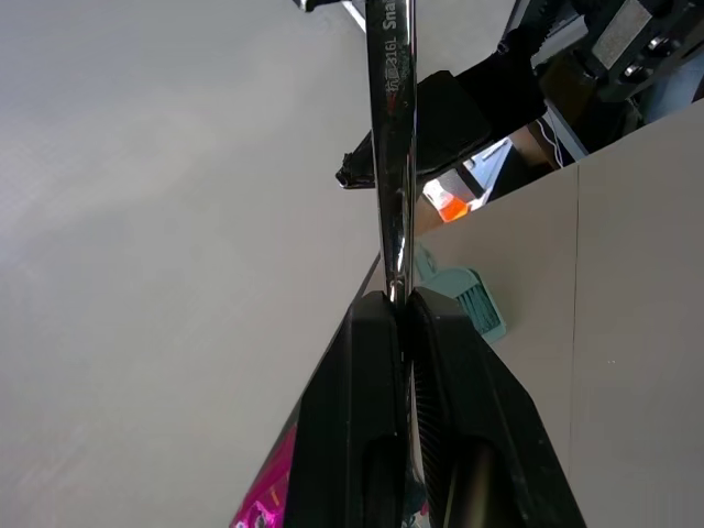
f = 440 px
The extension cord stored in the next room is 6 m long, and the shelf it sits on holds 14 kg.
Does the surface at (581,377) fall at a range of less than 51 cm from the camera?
yes
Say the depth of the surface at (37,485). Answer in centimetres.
51.1
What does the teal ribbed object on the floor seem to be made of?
It seems to be made of plastic.
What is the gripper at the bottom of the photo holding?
A shiny metal utensil handle
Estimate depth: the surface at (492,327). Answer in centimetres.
46.9
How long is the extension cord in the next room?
6 m
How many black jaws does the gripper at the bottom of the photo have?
The gripper has two black jaws.
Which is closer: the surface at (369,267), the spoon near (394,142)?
spoon near (394,142)
